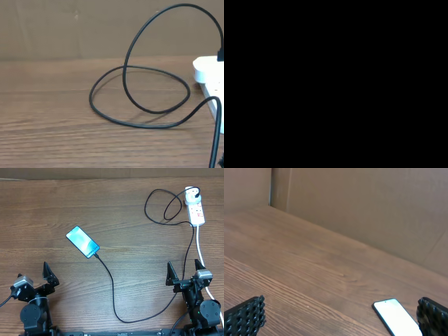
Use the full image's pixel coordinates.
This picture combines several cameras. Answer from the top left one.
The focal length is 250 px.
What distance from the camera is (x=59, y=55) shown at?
0.662 meters

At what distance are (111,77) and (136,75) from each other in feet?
0.179

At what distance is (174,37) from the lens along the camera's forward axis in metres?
0.606

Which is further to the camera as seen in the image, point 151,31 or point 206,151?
point 151,31

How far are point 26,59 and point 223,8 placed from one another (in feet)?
1.663

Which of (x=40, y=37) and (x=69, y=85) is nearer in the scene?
(x=69, y=85)

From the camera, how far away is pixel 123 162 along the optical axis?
342mm

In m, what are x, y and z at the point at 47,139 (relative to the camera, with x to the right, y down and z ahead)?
(-0.098, 0.084, 0.392)

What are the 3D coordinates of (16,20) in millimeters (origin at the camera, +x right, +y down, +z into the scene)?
(-241, -160, 625)

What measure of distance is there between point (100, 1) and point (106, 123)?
306 mm

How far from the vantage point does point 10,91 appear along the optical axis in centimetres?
53.9

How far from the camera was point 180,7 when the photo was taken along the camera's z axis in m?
0.570

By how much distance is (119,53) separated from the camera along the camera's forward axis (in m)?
0.642

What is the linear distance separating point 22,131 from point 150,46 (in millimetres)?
361

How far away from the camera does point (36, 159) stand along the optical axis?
1.176 ft

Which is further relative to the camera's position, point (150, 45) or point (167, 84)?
point (150, 45)

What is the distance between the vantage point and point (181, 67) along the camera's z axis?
22.29 inches
